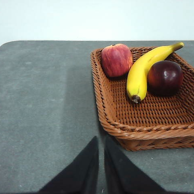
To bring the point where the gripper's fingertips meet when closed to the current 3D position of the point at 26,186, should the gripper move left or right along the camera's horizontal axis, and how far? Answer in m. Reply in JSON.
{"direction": "left", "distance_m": 0.086}

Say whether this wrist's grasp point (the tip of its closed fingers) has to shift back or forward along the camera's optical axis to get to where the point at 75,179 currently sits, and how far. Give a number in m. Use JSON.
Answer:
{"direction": "back", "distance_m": 0.049}

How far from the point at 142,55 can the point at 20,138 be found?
0.325 m

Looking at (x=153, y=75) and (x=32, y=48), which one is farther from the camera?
(x=32, y=48)

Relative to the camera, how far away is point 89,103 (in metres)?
0.359

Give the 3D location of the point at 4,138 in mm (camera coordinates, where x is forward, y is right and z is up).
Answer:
(280, -139, -63)

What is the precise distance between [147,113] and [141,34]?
19.27 inches

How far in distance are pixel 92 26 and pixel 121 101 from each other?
43.6 centimetres

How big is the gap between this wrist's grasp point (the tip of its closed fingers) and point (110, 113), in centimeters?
13.6

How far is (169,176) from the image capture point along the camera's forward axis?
0.747ft

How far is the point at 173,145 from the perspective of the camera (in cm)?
25.5

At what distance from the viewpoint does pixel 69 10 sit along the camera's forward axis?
64.9cm

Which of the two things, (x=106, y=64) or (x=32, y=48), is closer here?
(x=106, y=64)

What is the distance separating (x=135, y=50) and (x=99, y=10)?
11.78 inches

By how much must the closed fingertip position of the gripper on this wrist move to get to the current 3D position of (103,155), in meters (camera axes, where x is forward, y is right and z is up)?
(0.131, 0.005, -0.051)

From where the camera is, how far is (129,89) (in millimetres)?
332

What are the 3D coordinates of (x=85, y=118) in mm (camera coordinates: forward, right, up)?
(321, -21, -38)

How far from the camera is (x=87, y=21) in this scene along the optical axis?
675 mm

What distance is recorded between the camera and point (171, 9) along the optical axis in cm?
67.0

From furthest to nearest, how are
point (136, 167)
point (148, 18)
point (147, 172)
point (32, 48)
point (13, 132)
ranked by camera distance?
point (148, 18) > point (32, 48) > point (13, 132) > point (147, 172) > point (136, 167)

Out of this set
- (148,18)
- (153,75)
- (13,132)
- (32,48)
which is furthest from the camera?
(148,18)

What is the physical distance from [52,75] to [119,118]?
230 mm

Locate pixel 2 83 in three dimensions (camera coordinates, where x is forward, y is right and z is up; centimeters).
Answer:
(42.2, -21.4, 3.0)

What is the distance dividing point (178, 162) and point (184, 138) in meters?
0.036

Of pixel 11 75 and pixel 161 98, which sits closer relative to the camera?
pixel 161 98

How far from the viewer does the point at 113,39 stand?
718mm

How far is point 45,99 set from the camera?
36.9 centimetres
